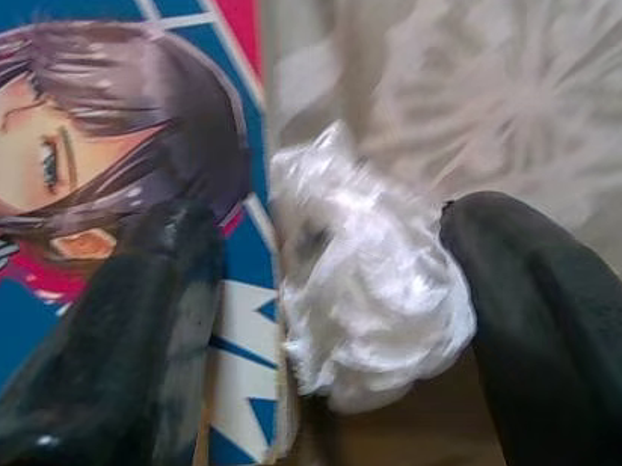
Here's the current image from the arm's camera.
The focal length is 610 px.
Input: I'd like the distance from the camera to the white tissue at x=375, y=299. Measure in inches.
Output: 3.5 in
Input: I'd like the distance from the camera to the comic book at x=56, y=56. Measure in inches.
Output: 4.3 in
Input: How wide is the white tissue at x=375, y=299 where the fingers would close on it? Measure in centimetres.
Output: 2.9 cm
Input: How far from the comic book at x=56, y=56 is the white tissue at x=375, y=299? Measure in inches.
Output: 2.8 in
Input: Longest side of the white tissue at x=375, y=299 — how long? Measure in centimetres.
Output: 4.5 cm
